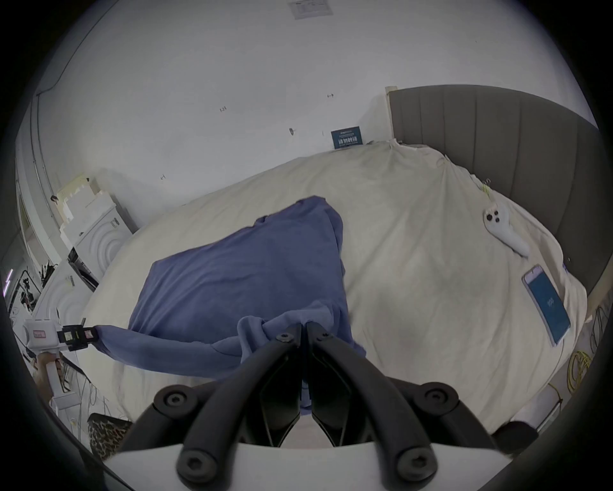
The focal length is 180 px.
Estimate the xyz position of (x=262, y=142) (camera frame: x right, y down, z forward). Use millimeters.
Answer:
(-265, -613, 947)

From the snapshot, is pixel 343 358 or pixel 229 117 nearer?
pixel 343 358

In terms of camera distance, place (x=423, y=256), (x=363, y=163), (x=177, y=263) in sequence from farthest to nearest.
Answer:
(x=363, y=163) → (x=177, y=263) → (x=423, y=256)

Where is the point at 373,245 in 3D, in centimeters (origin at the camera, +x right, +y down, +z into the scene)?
(12.4, -0.2, 32.3)

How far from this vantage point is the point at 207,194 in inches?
40.55

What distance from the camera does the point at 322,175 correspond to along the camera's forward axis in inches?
25.37

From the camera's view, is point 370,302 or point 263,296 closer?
point 370,302

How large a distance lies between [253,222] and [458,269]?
50.6 centimetres

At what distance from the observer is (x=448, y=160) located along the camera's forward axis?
0.439m

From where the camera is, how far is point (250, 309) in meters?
0.294

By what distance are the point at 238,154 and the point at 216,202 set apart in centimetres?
39.7

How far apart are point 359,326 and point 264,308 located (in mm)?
156

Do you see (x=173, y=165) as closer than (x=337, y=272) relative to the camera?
No

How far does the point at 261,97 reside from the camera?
2.542 feet

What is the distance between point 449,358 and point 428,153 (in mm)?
636

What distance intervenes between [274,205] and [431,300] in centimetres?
49.3

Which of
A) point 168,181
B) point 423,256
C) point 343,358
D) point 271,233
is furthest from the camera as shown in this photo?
point 168,181

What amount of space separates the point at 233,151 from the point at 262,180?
1.234 feet

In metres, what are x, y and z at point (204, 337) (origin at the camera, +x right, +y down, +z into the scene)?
(-0.187, 0.167, 0.270)

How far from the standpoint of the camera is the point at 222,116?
0.816 metres

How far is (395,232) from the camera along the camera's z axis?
1.060ft

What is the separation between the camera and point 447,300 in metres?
0.206

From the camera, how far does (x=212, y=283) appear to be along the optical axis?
1.184ft
